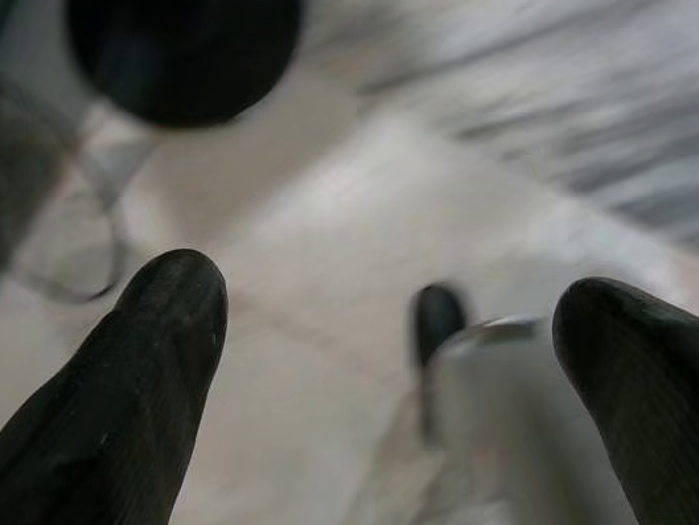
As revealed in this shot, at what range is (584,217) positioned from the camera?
0.61 meters

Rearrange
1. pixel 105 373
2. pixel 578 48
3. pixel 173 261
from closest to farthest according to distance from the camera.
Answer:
pixel 105 373 → pixel 173 261 → pixel 578 48

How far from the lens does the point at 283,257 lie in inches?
25.29

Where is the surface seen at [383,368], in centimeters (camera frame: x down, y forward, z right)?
(12.4, 62.7, 4.1)

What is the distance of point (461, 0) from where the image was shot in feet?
2.06

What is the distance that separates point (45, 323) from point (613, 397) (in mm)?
733

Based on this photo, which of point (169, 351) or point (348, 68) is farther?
point (348, 68)

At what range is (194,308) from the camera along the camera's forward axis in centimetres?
8.4

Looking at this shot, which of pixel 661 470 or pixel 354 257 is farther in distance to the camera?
pixel 354 257

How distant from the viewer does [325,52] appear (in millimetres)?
639

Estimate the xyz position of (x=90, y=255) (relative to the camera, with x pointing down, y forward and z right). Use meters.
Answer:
(-0.008, 0.671, -0.321)

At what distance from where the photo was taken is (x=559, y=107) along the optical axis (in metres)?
0.62

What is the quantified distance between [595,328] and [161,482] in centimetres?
7.2

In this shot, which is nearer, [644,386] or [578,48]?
[644,386]

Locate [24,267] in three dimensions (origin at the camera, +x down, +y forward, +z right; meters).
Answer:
(0.007, 0.685, -0.411)

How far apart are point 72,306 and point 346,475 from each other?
0.40 meters

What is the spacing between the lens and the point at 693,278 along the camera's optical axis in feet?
1.96

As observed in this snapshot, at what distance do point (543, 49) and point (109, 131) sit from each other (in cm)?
53.7

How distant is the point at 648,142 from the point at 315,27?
0.41 metres

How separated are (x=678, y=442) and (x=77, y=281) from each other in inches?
28.17

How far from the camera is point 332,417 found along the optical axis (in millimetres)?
634

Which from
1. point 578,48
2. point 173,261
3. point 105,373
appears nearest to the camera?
point 105,373

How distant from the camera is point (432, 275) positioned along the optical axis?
2.046 ft
